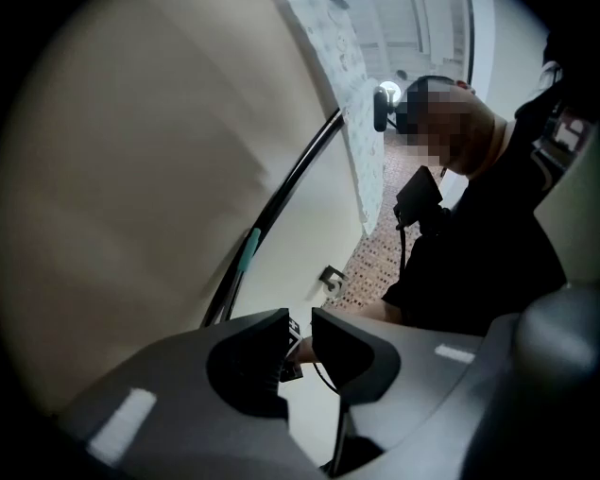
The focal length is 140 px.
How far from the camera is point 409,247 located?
2.037 meters

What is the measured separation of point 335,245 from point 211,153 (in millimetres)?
620

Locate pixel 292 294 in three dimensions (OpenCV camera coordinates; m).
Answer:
(-0.030, 0.220, 0.555)

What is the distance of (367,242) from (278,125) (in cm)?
254.0

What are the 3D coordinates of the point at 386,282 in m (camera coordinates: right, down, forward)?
(1.438, 0.716, 2.100)

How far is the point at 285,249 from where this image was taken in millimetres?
403

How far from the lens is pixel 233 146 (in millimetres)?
192

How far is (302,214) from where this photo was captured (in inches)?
15.59

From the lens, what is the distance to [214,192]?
7.94 inches

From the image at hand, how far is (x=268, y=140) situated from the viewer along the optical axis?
0.757 feet

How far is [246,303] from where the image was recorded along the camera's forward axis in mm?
366

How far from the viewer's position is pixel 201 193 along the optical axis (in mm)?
186

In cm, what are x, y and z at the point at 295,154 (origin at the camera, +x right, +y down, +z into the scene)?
(-1.0, -19.3, 29.1)

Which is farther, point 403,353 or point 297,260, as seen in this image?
point 297,260

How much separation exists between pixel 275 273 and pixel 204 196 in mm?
286

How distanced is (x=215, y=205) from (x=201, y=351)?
22.2cm

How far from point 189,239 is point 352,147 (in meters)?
0.535

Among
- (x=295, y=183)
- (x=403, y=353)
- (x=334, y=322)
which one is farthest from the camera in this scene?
(x=295, y=183)

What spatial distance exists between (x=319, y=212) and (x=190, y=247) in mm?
371

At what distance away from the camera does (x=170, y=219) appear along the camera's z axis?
0.538 ft

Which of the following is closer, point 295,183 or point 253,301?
point 295,183

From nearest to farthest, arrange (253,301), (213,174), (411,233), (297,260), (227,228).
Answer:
(213,174)
(227,228)
(253,301)
(297,260)
(411,233)

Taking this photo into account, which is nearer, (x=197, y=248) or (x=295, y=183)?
(x=197, y=248)
